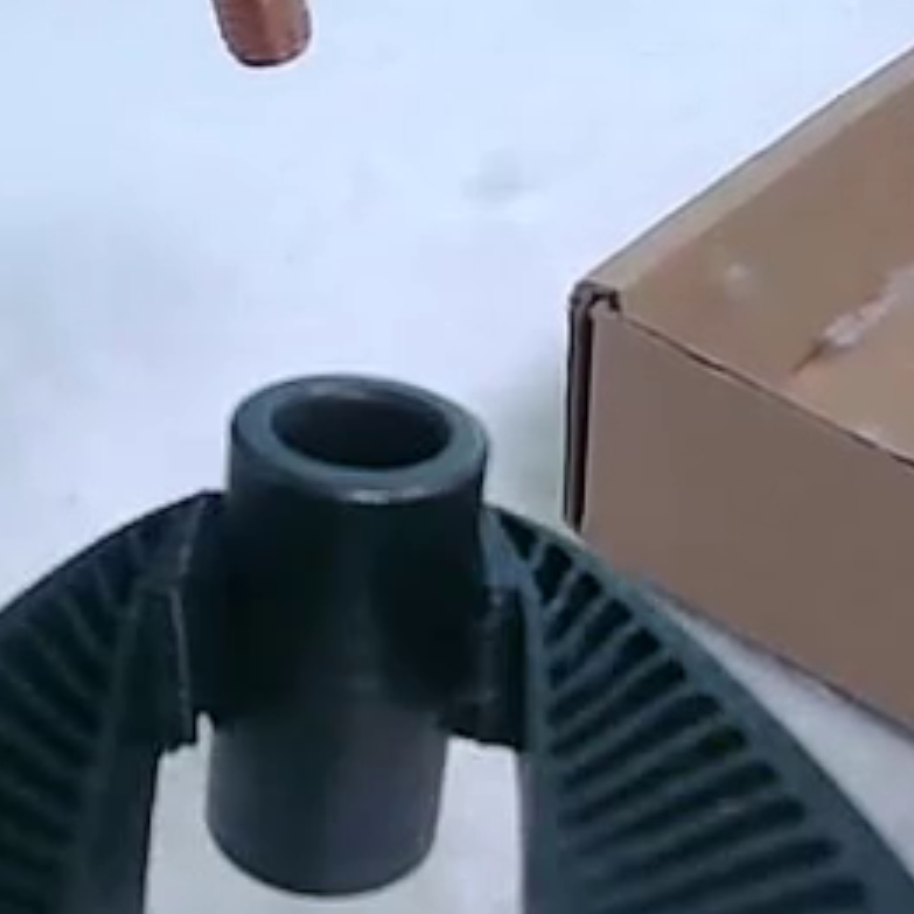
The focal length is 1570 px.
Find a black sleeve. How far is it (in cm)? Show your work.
Position in the image: (337, 604)
Endpoints: (309, 895), (366, 376)
Span in pixels = √((366 - 309)² + (895 - 376)²) = 522 px
True span ≈ 4.4 cm
Depth = focal length × true span / span in pixels = 1570 × 4.4 / 522 = 13.2 cm
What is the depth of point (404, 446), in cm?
13.7
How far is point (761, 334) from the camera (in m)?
0.228
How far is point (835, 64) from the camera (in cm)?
35.0
